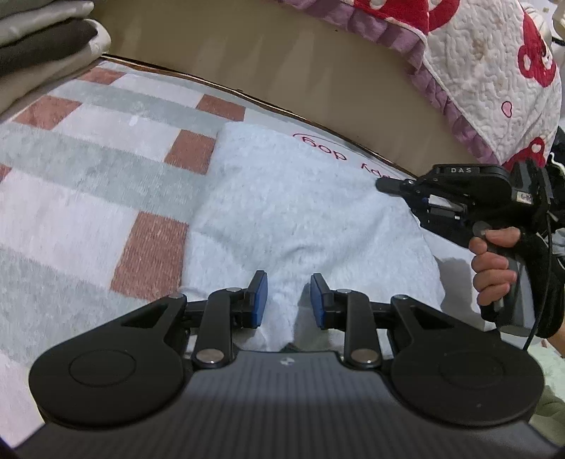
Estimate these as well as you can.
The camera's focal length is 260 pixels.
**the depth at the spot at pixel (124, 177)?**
~18.7 centimetres.

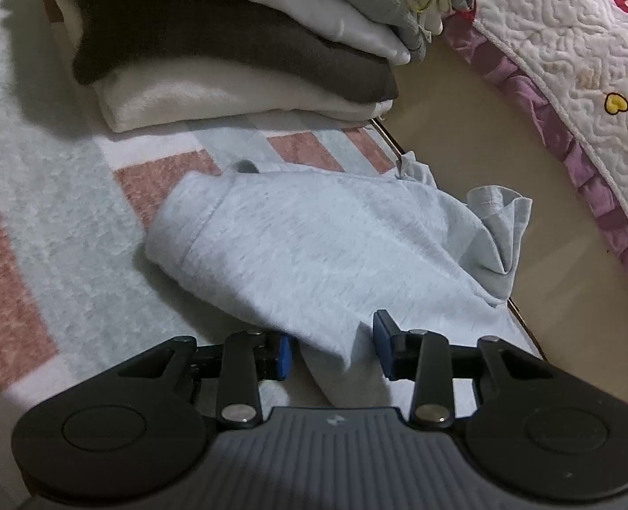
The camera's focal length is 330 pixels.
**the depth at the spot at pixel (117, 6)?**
~10.1 centimetres.

